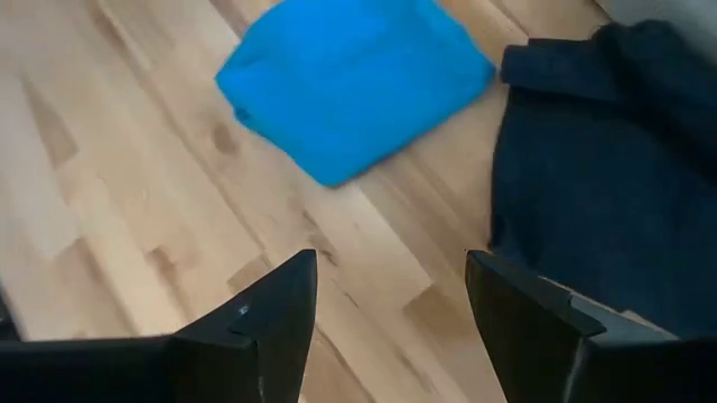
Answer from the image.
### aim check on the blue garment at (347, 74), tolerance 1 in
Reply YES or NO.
NO.

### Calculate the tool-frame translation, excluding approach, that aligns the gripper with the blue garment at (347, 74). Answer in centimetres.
Left 2.3 cm; up 5.0 cm.

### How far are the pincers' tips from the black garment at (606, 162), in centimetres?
20.3 cm.

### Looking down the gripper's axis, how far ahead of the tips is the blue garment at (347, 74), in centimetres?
21.6 cm.

